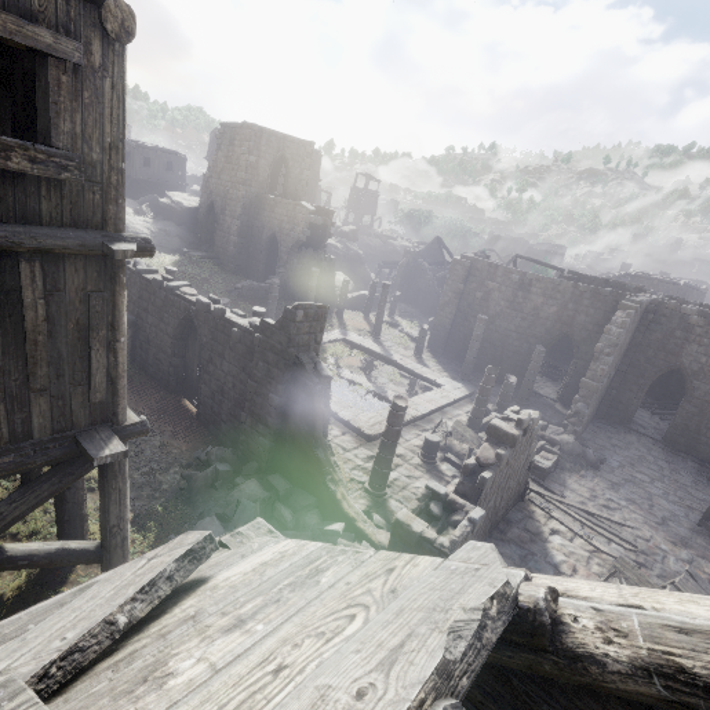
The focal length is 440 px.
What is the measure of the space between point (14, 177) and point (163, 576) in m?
4.56

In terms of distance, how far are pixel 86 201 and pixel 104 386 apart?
8.30 ft

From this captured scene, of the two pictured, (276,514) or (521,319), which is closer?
(276,514)

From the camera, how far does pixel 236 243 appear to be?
1262 inches

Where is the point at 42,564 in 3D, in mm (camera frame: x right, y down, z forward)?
(-4609, 3065, 6326)

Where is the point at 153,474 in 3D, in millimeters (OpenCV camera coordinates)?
(-5640, 3318, 12111)

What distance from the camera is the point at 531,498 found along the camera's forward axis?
16191 mm

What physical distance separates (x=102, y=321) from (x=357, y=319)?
93.5 feet

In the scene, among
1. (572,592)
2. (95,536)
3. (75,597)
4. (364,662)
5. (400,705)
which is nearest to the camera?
(400,705)

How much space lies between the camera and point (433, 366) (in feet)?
92.7

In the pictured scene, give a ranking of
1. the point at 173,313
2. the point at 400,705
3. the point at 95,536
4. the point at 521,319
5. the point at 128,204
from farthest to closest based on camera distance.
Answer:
the point at 128,204
the point at 521,319
the point at 173,313
the point at 95,536
the point at 400,705

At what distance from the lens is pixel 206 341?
14372 mm

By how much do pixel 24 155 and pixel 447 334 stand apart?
2773 centimetres

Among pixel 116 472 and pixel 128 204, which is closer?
pixel 116 472

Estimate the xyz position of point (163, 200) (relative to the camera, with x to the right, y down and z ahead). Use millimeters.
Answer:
(-16191, -13071, 35482)

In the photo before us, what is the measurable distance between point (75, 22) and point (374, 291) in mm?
30811

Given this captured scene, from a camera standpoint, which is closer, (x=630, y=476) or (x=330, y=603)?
(x=330, y=603)

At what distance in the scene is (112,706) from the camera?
1734 millimetres

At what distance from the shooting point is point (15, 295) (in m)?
4.82

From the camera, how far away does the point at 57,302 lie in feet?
17.1

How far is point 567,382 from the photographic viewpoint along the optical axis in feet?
86.7

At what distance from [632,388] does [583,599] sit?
26.2m

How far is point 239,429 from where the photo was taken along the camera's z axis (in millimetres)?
13818
